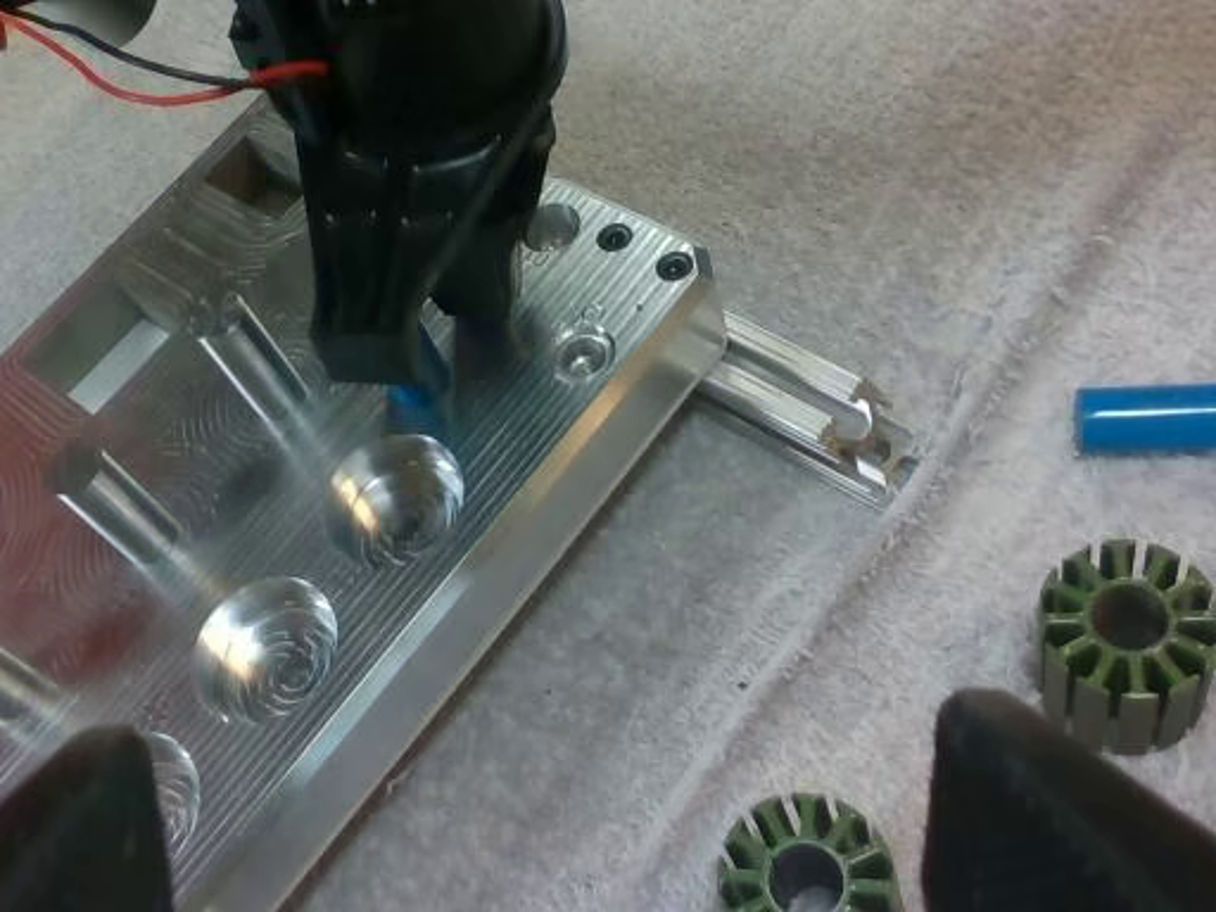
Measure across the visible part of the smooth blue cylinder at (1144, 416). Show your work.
Real size: about 1.7 cm
Opposite edges: (1144, 388), (1146, 452)
Apparent size = sqrt((1146 - 1144)^2 + (452 - 388)^2) = 64 px
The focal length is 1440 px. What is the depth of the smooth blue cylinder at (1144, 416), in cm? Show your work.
Depth = focal length * real size / apparent size = 1440 * 1.7 / 64 = 38.2 cm
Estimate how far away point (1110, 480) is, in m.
0.402
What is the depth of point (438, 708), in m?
0.398
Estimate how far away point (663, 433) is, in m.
0.449
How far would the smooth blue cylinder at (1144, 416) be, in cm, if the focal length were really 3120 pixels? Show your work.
Depth = focal length * real size / apparent size = 3120 * 1.7 / 64 = 82.9 cm
